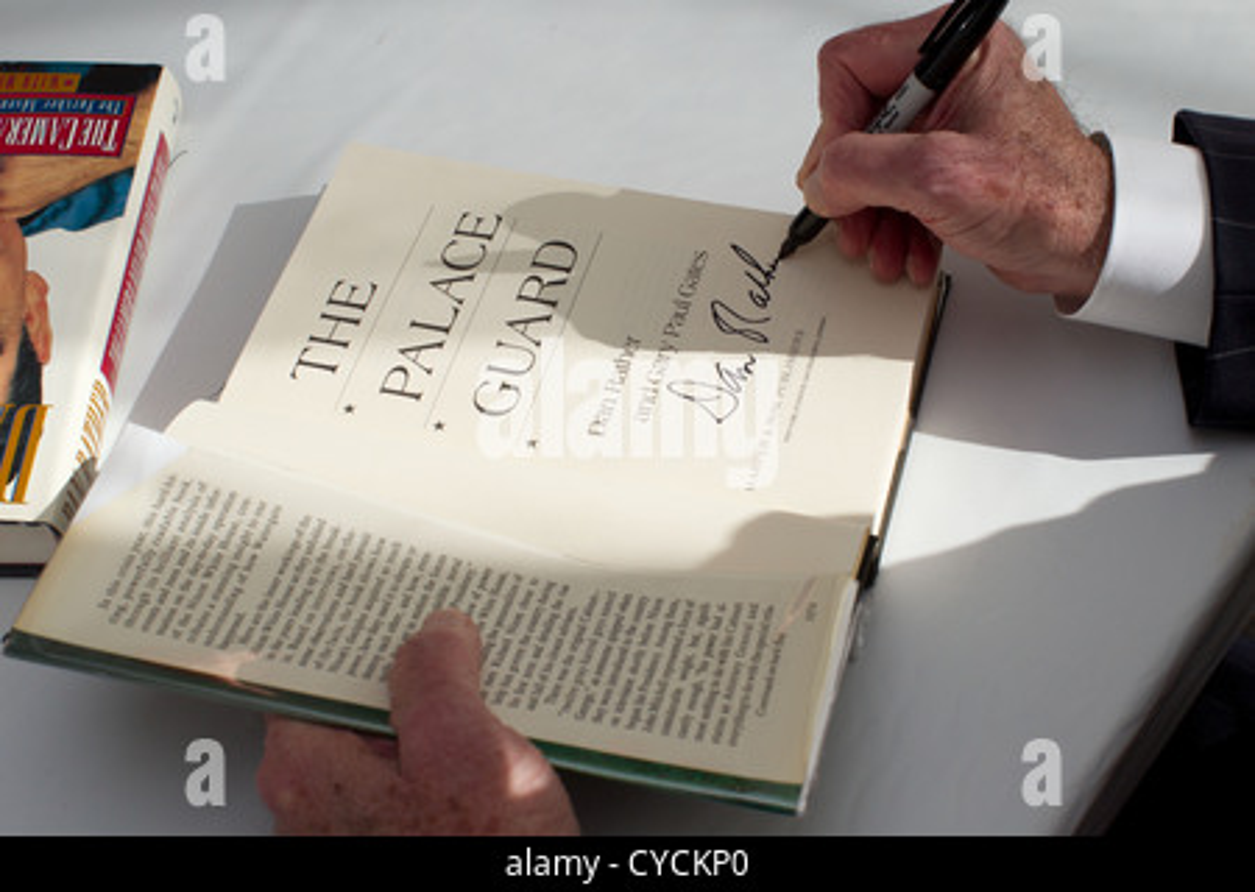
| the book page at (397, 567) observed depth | 654 mm |
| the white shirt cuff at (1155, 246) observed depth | 730 mm |
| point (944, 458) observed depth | 711 mm |
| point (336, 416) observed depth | 702 mm |
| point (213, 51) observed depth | 885 mm |
